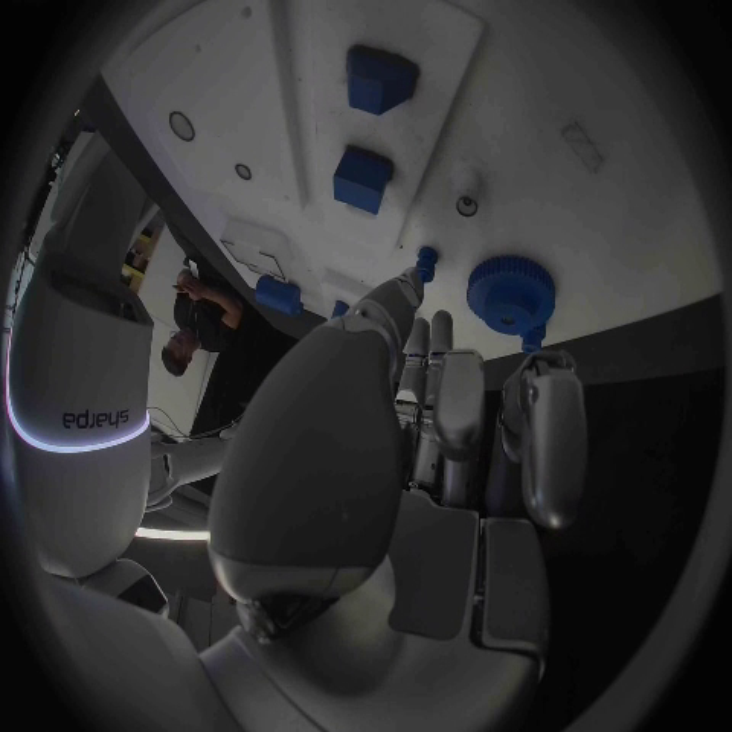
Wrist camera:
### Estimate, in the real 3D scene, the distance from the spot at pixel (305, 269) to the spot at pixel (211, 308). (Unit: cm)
Roughly 166.5 centimetres.

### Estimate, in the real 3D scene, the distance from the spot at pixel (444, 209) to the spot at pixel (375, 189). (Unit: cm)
Roughly 4.5 centimetres.

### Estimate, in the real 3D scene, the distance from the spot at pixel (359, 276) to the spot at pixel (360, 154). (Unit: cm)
Roughly 11.9 centimetres.

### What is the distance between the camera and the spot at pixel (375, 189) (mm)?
Roughly 74 millimetres.

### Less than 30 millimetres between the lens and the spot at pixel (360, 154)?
Nope.

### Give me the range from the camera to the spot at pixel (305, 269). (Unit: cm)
Roughly 21.5 centimetres.

